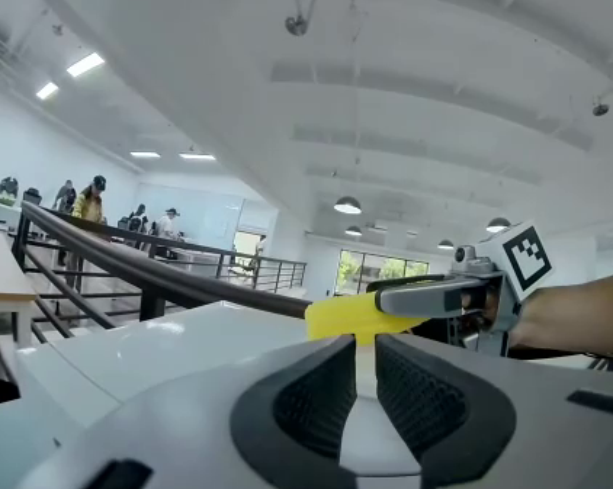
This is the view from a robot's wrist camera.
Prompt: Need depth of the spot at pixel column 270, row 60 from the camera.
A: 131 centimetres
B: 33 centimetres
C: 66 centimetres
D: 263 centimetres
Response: D

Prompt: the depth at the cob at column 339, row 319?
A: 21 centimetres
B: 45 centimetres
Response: A

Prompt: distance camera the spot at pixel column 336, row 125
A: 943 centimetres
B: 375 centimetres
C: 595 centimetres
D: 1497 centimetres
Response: B

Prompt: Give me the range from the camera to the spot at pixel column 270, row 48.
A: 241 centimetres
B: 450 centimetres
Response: A

